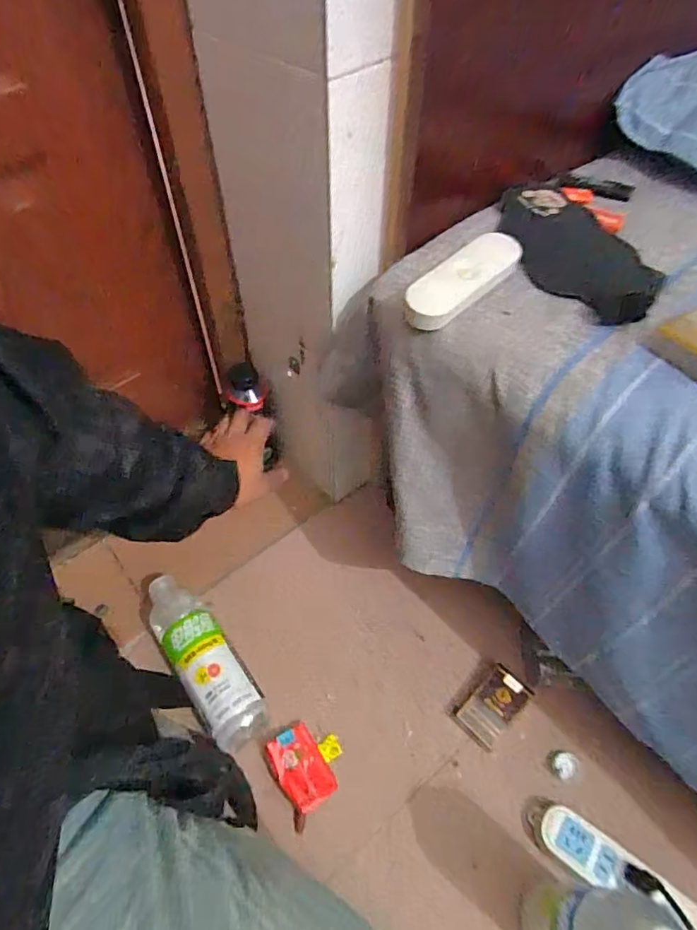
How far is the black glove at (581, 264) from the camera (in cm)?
52.2
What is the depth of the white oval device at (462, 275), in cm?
49.4
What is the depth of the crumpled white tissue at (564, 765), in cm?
65.9
